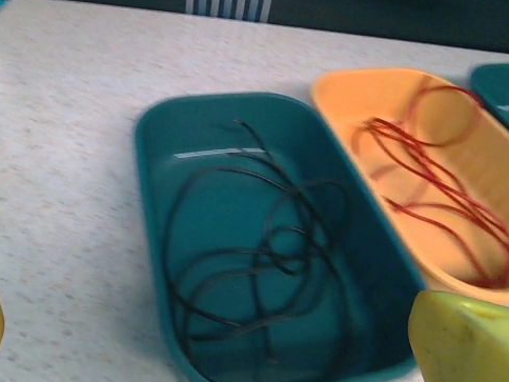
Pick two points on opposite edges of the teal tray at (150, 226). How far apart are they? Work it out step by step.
Real size ≈ 16.3 cm
Edge pixels: (151, 263), (392, 227)
Size in the image = √((392 - 151)² + (263 - 227)²) = 244 px
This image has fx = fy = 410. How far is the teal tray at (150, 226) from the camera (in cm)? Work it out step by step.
Depth = focal length × real size / size in the image = 410 × 16.3 / 244 = 27.4 cm
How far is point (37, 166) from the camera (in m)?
0.372
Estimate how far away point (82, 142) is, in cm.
39.8
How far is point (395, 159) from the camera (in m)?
0.404
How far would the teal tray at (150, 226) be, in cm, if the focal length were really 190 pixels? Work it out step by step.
Depth = focal length × real size / size in the image = 190 × 16.3 / 244 = 12.7 cm
